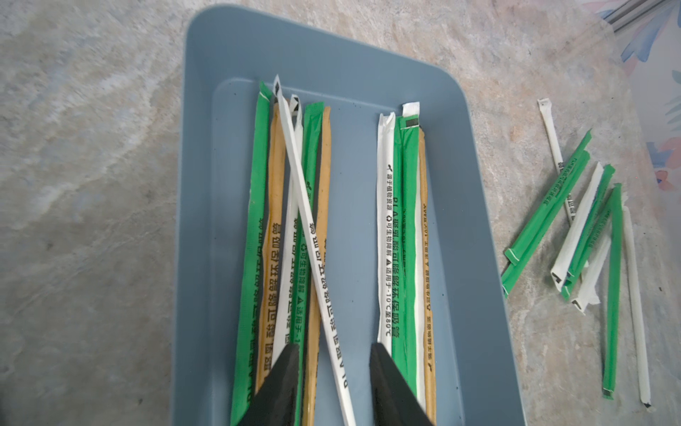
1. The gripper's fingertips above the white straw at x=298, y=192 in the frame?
No.
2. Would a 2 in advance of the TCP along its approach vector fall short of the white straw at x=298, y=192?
Yes.
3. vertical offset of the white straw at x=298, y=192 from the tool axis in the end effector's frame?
Move the gripper 0.04 m up.
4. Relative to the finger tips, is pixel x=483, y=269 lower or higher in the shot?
Pixel x=483, y=269 is higher in the shot.
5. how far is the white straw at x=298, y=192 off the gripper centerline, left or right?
It's 0.02 m to the left.
